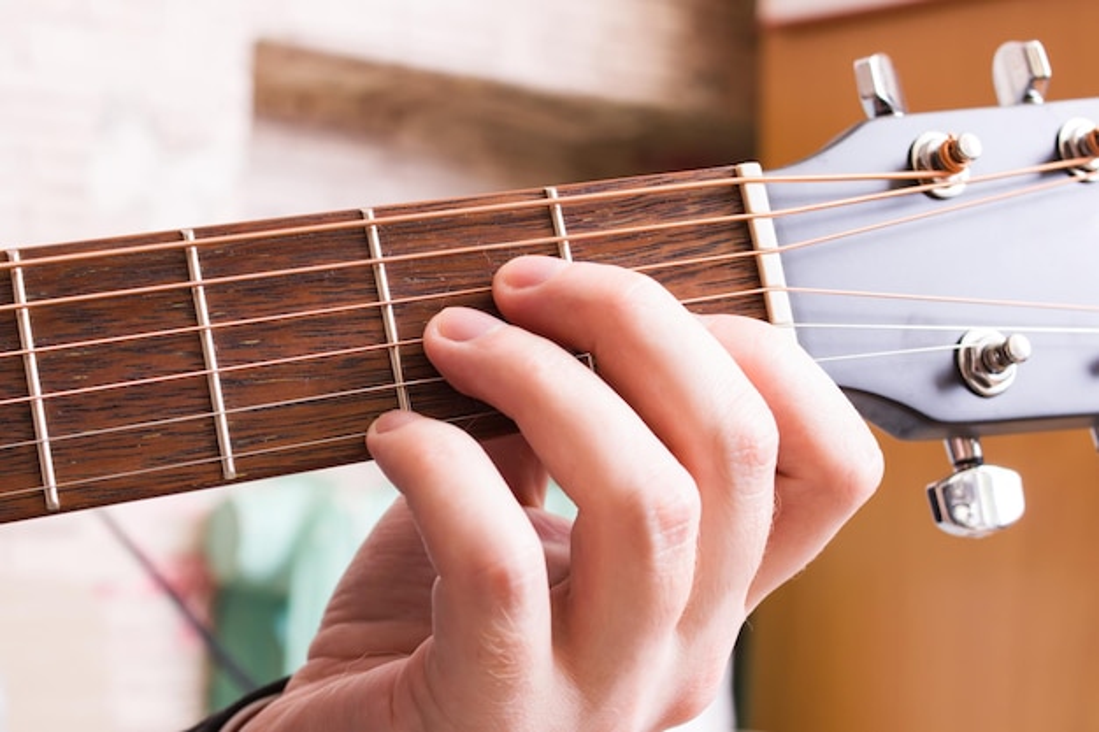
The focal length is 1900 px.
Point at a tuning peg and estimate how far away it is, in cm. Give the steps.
Location: (975, 494)
Endpoints: (947, 441), (998, 529)
Span in the image = sqrt((998 - 947)^2 + (529 - 441)^2) = 102 px
Real span: about 2.1 cm
Depth = focal length * real span / span in the image = 1900 * 2.1 / 102 = 39.1 cm
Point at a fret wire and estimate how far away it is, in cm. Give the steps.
Location: (209, 358)
Endpoints: (188, 229), (230, 480)
Span in the image = sqrt((230 - 188)^2 + (480 - 229)^2) = 254 px
Real span: about 4.8 cm
Depth = focal length * real span / span in the image = 1900 * 4.8 / 254 = 35.9 cm
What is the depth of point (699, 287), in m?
0.377
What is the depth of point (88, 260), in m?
0.360
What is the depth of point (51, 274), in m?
0.359
